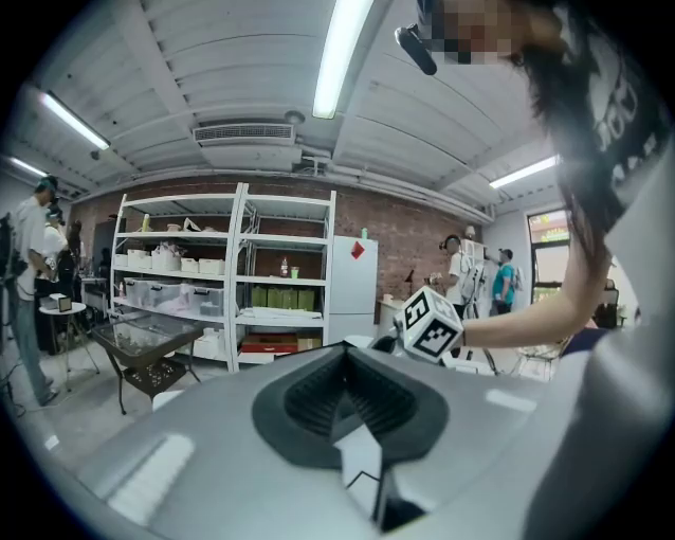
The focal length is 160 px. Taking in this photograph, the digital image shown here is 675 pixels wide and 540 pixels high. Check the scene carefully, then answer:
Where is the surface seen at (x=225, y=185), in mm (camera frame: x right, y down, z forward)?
(-1763, -1325, 2058)

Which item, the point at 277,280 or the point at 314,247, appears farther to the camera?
the point at 314,247

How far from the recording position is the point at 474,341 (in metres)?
0.21

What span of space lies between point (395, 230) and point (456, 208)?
4.752 ft

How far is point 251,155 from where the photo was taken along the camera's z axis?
1.73 meters

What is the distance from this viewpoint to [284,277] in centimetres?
169.2

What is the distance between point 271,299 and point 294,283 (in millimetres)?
437

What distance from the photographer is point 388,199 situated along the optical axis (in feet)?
8.62

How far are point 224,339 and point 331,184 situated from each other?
2.61m

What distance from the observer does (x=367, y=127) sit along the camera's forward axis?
1.60 metres

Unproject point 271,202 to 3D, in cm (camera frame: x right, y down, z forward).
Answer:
(-74.8, -75.9, 165.6)

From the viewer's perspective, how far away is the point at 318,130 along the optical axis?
1709 mm

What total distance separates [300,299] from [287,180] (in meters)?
1.84

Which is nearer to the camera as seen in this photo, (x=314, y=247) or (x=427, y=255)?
(x=314, y=247)

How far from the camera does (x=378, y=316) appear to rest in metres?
2.47

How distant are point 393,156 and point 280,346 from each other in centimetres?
307.1

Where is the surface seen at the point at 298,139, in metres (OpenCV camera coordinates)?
(-0.540, -1.805, 1.814)

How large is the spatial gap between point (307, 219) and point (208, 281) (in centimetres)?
152.8

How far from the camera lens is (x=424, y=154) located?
1909 millimetres

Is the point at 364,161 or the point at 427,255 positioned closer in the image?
the point at 364,161

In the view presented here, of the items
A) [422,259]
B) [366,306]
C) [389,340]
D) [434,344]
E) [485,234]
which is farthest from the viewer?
[485,234]

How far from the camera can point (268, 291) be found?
1796 millimetres

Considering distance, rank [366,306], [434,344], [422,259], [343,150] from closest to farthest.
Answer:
[434,344]
[366,306]
[343,150]
[422,259]
